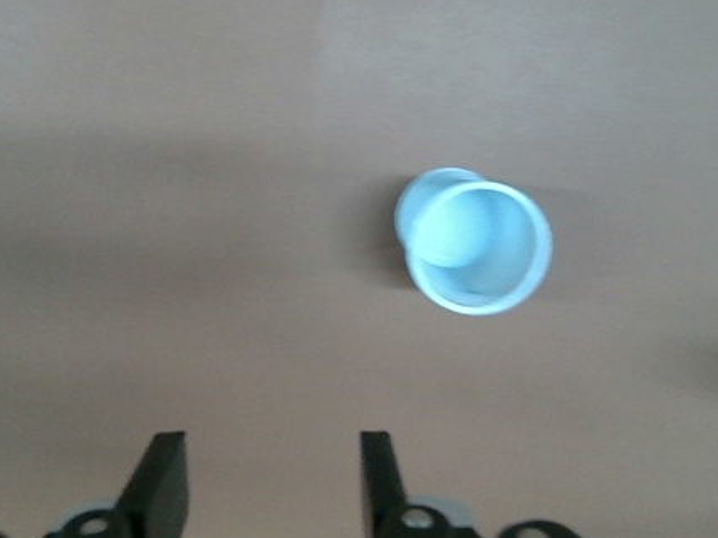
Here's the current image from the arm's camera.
How does the arm need to move the fingertips, in the gripper frame, to reach the pale blue cup near column 475, row 242 (cm)?
=> right 13.9 cm / up 1.0 cm / forward 34.3 cm
